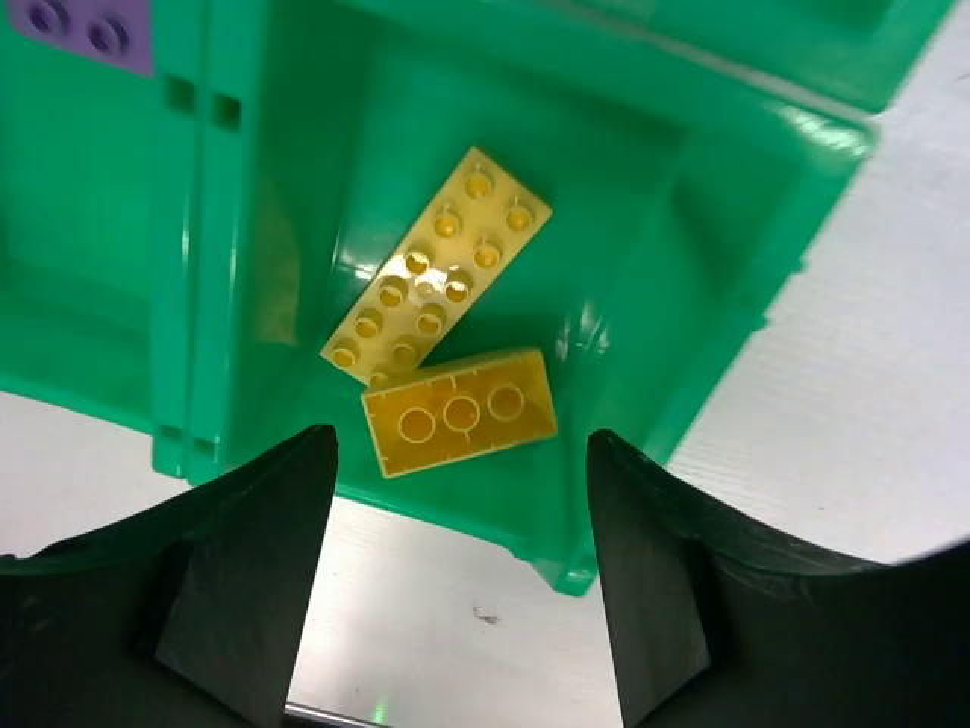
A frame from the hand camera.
**To set a cup at the far right of the pair in the image, next to which object should it go, the purple lego at (109, 31) or the yellow lego at (482, 216)?**
the yellow lego

**In the camera image, if the gripper moves a little to the right, is it moving away from or toward the purple lego at (109, 31)?**
away from

**If this image loads line by line from the top down, which of the purple lego at (109, 31) or the yellow lego at (482, 216) appears on screen first?**
the purple lego

